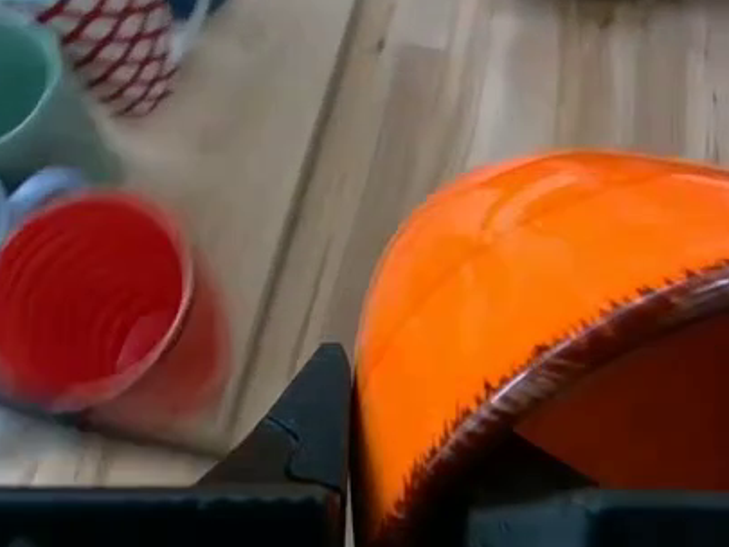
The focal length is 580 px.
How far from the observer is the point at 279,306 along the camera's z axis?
36.2 cm

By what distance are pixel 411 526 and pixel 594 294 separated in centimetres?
3.2

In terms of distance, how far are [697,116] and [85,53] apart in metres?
0.39

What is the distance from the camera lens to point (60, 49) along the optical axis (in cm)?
26.9

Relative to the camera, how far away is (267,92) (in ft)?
1.23

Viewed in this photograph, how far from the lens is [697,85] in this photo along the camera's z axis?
0.41m

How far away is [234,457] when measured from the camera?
0.06 m

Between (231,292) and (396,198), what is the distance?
13.2 centimetres

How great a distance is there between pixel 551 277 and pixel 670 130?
389 mm

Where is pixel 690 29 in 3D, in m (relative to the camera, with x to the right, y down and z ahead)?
(0.233, -0.175, 0.435)

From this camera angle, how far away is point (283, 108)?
0.37 metres

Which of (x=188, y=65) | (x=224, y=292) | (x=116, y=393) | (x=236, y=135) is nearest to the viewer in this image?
(x=116, y=393)

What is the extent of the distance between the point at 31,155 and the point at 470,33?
12.75 inches

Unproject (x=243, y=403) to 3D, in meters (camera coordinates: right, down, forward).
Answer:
(-0.071, 0.077, 0.338)

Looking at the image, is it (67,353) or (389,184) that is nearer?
(67,353)

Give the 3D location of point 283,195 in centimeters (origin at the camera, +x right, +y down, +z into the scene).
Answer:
(-4.9, -4.6, 34.3)

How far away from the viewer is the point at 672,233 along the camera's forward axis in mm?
67

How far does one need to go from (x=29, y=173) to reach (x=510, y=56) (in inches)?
13.12

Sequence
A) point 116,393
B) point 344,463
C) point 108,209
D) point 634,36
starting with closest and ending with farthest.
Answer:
point 344,463 < point 116,393 < point 108,209 < point 634,36

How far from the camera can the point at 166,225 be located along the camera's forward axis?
22.5cm

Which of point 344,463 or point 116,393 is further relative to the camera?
point 116,393

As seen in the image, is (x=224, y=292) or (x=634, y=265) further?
(x=224, y=292)

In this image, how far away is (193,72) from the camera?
38.3 centimetres
